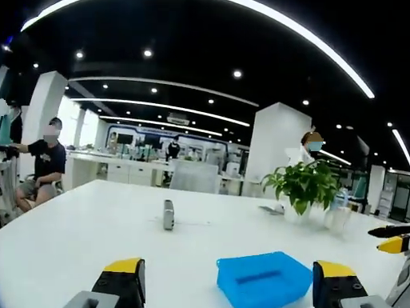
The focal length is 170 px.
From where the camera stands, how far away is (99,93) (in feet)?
13.353

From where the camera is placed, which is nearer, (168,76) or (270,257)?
(270,257)

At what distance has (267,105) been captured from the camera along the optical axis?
12.200 feet

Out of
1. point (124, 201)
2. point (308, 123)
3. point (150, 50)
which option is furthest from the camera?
point (308, 123)

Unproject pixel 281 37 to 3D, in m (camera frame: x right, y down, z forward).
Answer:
(0.915, -1.603, 1.693)

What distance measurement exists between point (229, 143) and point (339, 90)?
3676 millimetres

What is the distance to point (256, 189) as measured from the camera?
3134 mm

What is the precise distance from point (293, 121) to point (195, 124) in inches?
127.32

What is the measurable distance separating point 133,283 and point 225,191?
4.008 meters

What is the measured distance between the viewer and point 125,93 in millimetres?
4240

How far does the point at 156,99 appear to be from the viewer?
4636mm

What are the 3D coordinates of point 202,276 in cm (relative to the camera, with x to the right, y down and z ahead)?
(-1.5, 24.3, 27.6)

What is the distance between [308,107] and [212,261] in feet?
12.279

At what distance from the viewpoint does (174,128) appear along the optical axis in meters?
5.584

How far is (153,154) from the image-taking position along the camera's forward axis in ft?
17.806

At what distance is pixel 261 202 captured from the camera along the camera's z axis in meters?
1.121

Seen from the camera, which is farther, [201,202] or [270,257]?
[201,202]
